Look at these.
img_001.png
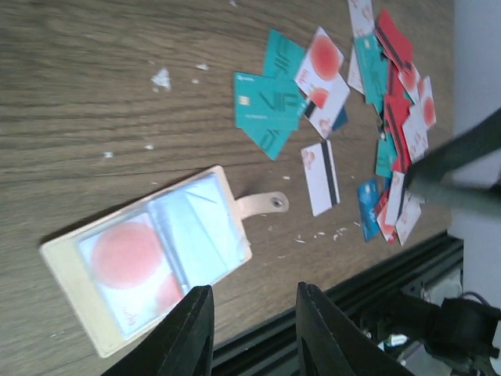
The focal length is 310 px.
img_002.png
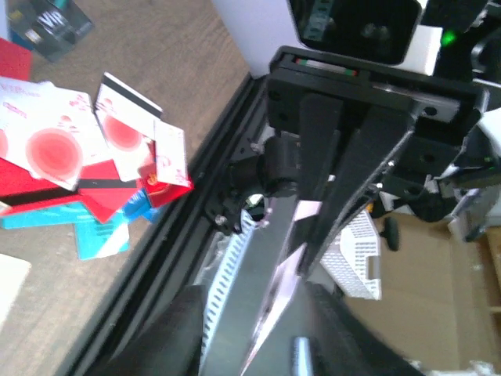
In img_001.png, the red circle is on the left.
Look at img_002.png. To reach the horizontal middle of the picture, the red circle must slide right.
